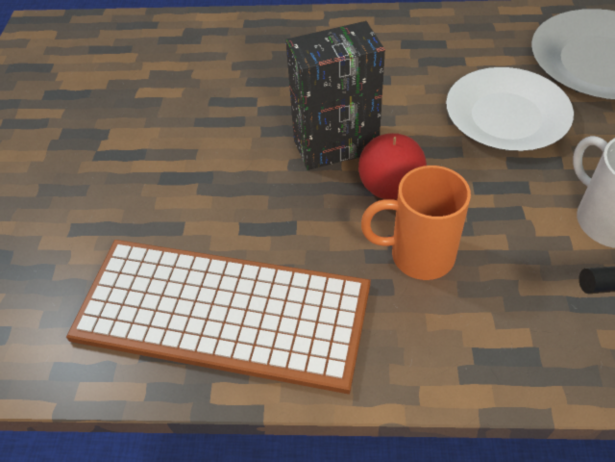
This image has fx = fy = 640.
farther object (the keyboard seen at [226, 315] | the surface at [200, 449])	the surface at [200, 449]
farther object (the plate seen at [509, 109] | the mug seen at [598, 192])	the plate
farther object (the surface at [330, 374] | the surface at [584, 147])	the surface at [584, 147]
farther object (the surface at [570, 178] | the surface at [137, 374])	the surface at [570, 178]
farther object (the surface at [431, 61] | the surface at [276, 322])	the surface at [431, 61]
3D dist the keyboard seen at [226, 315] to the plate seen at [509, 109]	479 millimetres
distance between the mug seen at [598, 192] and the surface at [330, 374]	352 millimetres
